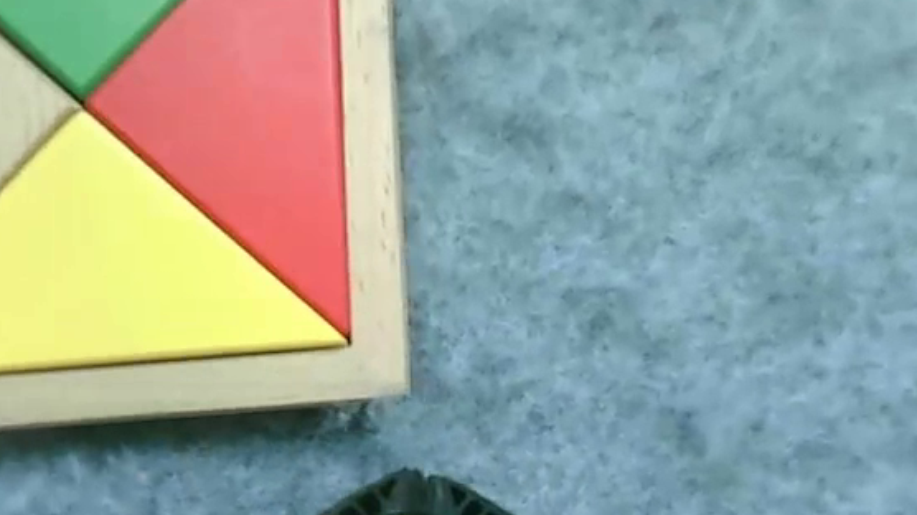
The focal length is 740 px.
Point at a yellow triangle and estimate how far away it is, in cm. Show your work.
Location: (89, 264)
Edge pixels: (116, 139), (133, 360)
Size in pixels = √((133 − 116)² + (360 − 139)²) = 222 px
Physical size ≈ 4.1 cm
Distance from the camera = focal length × physical size / size in pixels = 740 × 4.1 / 222 = 13.7 cm
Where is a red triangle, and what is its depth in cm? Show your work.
Location: (225, 99)
Edge pixels: (137, 151), (342, 143)
Size in pixels = √((342 − 137)² + (151 − 143)²) = 205 px
Physical size ≈ 3.8 cm
Distance from the camera = focal length × physical size / size in pixels = 740 × 3.8 / 205 = 13.7 cm
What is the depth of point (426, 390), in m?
0.137
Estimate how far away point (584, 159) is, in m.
0.142
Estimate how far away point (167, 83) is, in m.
0.140
